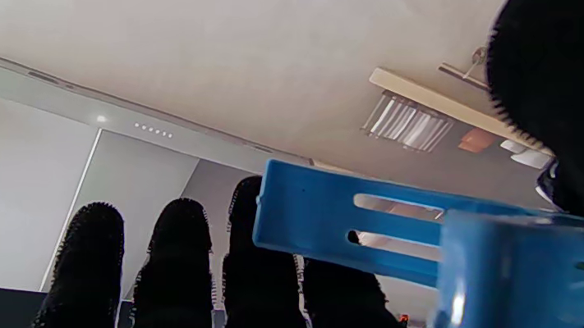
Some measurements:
Q: What's the depth to the spot at pixel (43, 241)?
A: About 811 mm
Q: Need to know the nearer one: the spot at pixel (182, 6) or the spot at pixel (305, 113).
A: The spot at pixel (182, 6)
Q: Tell me the distance between the spot at pixel (43, 241) and the spot at pixel (416, 57).
A: About 734 mm
Q: Range to the spot at pixel (416, 57)?
A: About 744 mm
